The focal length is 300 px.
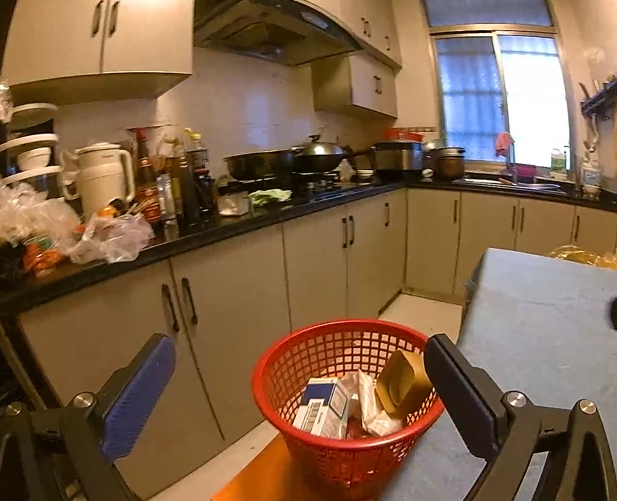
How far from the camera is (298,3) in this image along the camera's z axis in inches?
34.75

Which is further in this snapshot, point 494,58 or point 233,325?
point 494,58

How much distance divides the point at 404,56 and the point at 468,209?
139.8 centimetres

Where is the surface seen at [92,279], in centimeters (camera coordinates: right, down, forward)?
(-43.5, 5.9, 47.4)

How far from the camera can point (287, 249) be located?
952 mm

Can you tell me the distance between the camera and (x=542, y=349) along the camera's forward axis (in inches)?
10.34

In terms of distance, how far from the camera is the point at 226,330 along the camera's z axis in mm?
791

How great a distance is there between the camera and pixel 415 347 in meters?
0.32

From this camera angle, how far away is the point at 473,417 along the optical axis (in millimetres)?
67

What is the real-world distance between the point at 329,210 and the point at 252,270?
418mm

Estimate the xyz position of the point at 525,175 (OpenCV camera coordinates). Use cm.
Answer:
(152.7, -52.3, 160.4)

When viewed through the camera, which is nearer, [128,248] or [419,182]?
[128,248]

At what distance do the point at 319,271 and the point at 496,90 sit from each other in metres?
2.04

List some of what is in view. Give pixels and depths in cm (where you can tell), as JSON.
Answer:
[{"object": "black counter", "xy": [187, 239], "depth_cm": 64.9}, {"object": "yellow tub", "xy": [403, 382], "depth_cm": 28.6}, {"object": "red mesh basket", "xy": [336, 327]}]

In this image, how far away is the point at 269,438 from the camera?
91.3cm

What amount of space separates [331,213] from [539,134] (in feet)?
6.10

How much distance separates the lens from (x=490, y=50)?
1.57m

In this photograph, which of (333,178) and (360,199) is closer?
(360,199)
